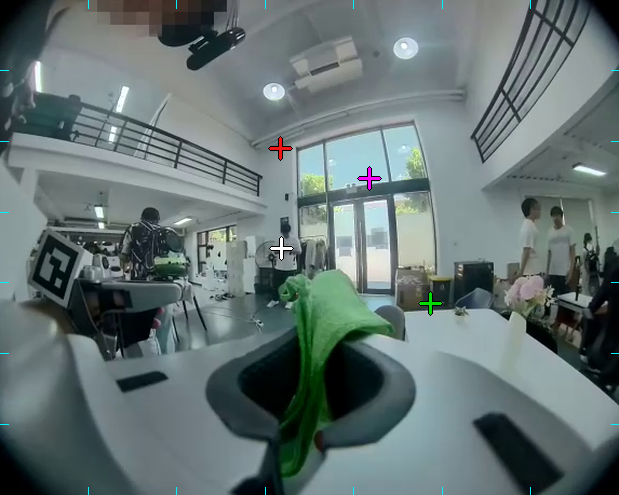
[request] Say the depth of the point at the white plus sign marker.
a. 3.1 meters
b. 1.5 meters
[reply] a
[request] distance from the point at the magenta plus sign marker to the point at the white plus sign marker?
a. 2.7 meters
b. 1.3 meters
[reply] a
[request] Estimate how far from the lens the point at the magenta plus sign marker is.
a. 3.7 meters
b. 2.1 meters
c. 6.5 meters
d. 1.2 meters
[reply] a
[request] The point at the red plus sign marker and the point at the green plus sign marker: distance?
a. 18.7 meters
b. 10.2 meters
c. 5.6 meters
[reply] c
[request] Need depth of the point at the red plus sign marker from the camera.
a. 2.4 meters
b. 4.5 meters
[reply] b
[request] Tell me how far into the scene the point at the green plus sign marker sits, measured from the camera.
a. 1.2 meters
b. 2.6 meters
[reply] b
